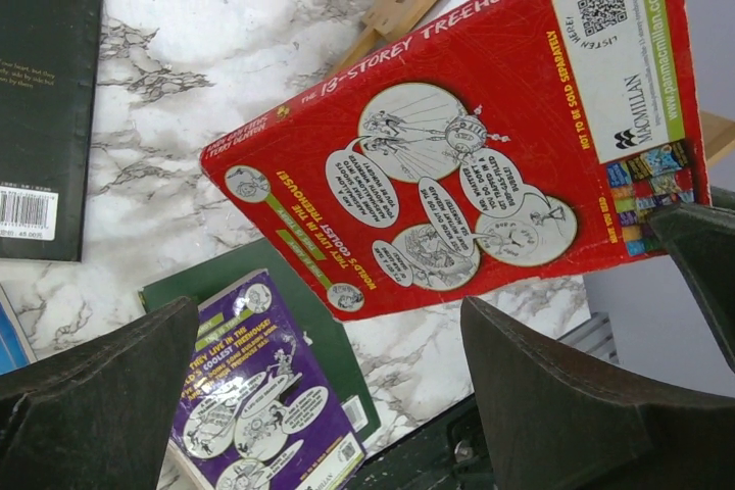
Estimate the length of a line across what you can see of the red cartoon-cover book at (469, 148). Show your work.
Actual span ≈ 19.7 cm
Endpoints: (231, 198), (696, 101)
Apparent span = sqrt((696 - 231)^2 + (198 - 101)^2) = 475 px
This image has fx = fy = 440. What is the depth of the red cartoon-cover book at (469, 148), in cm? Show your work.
Distance from the camera = focal length * actual span / apparent span = 440 * 19.7 / 475 = 18.2 cm
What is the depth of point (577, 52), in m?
0.15
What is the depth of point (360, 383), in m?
0.43
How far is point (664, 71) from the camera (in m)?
0.15
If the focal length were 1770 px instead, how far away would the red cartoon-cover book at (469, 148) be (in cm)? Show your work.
Distance from the camera = focal length * actual span / apparent span = 1770 * 19.7 / 475 = 73.4 cm
